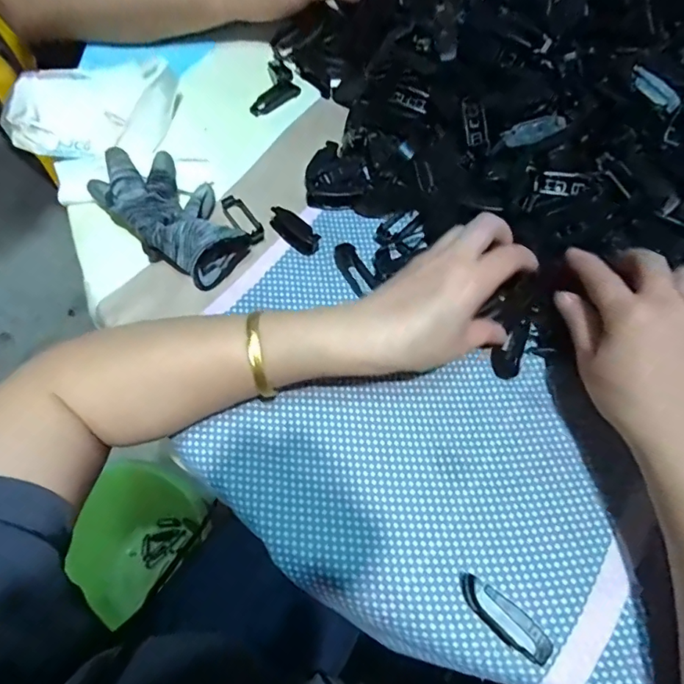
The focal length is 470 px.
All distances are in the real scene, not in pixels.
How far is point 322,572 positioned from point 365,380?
132 mm

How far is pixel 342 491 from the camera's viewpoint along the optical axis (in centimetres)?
30.9

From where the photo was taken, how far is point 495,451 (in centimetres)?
32.5

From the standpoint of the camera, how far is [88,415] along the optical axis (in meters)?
0.28

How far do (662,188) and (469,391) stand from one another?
0.737 feet

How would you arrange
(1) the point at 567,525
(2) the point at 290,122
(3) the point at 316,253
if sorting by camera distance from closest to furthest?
(1) the point at 567,525, (3) the point at 316,253, (2) the point at 290,122

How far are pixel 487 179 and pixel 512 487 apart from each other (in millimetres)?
238

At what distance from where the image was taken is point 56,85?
45.4cm

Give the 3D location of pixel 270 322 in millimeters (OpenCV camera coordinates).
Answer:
(-45, -11, 294)

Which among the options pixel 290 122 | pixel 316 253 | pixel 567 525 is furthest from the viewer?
pixel 290 122

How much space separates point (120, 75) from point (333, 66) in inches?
8.26

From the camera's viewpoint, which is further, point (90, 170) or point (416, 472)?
point (90, 170)

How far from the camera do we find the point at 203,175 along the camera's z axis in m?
0.44

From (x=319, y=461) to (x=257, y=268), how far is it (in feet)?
0.55

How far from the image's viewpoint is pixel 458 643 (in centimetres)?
27.2

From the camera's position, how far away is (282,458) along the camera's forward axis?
31.8cm

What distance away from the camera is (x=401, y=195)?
1.353 feet

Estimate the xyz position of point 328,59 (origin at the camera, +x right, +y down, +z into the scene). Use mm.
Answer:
(-15, -285, 492)

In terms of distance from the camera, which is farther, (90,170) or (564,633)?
(90,170)

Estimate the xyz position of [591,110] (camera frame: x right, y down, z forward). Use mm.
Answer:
(197, -183, 391)

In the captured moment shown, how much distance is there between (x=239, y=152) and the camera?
456 mm

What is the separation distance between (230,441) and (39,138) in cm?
36.2

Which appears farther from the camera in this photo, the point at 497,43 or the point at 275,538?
the point at 497,43
